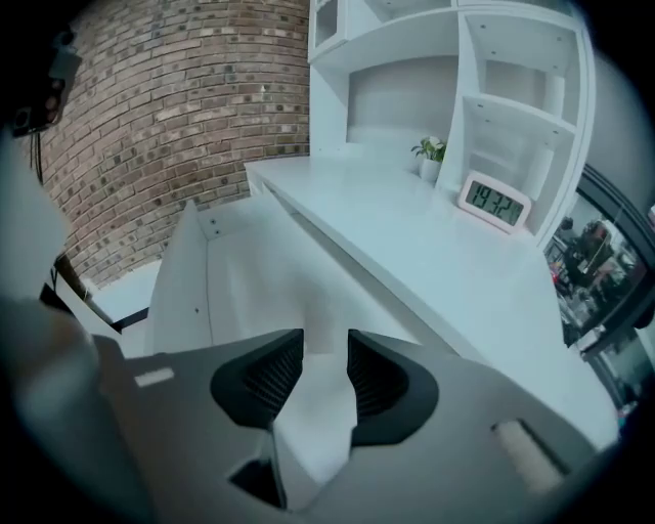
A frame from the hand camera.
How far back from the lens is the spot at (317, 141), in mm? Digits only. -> 748
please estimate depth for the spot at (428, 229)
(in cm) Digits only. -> 17.2
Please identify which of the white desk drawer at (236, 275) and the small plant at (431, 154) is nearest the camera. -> white desk drawer
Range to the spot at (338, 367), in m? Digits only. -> 0.171
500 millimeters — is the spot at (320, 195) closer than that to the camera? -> yep
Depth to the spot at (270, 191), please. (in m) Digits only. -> 0.416
